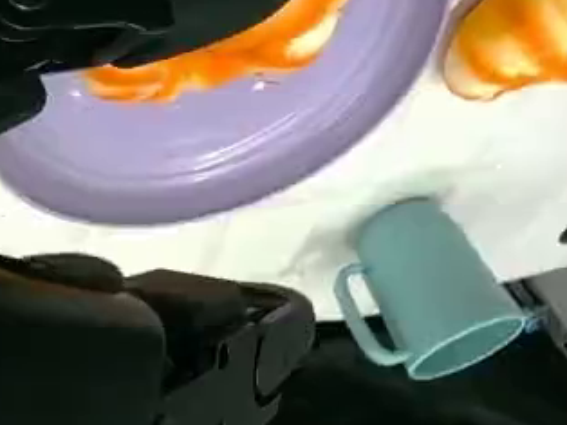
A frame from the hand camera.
How far off is the plate located at 392,66 from the spot at pixel 353,120 (mm)?

roughly 33 millimetres

Taking depth into account, what's the distance between the spot at pixel 407,317 and the spot at pixel 158,203 (mm)?

roughly 186 millimetres

camera to the spot at pixel 353,120 distance pls
(in mm)

roughly 340 millimetres

Looking at this photo, what's the depth of the spot at pixel 421,35 (mm)?

roughly 306 millimetres

What distance is the spot at pixel 67,196 from the camera at (mm)?

roughly 299 millimetres

Looking at this photo, is the plate located at 392,66 farther from the camera than the spot at pixel 192,252?

no

Depth-wise, the spot at pixel 158,203 or the spot at pixel 437,409: which comes first?

the spot at pixel 158,203

Quick one: depth of the spot at pixel 407,317 (mm)?

roughly 446 millimetres

